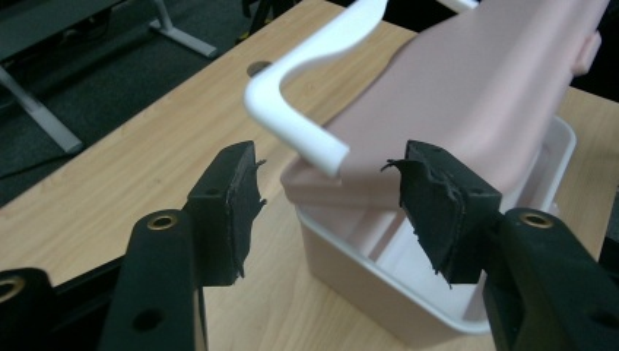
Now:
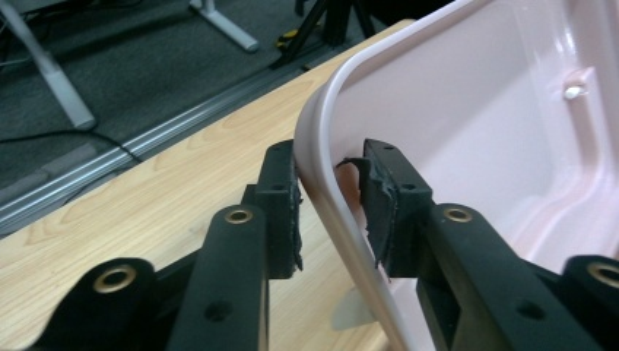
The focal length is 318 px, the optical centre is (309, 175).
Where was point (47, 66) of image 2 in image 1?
[31, 105]
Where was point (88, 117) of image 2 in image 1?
[75, 142]
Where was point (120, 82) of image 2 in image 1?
[99, 107]
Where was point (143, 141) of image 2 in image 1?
hidden
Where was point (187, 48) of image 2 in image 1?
[154, 66]
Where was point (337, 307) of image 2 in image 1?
hidden
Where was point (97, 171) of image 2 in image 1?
hidden
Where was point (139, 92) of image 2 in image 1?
[117, 112]
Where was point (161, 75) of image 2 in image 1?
[134, 94]
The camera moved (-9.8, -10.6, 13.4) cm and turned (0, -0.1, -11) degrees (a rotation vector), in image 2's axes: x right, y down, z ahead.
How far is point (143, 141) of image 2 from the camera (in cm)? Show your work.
In image 1: hidden, so can't triangulate
Depth ≈ 117.1 cm
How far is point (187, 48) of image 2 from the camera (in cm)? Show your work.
In image 1: (154, 66)
Lens distortion: small
With the camera's turn undone = (154, 66) rotated by (0, 0.1, 11) degrees = (178, 39)
Shift in x = 178 - 187 = -9 px, too small to triangulate
Depth ≈ 149.1 cm
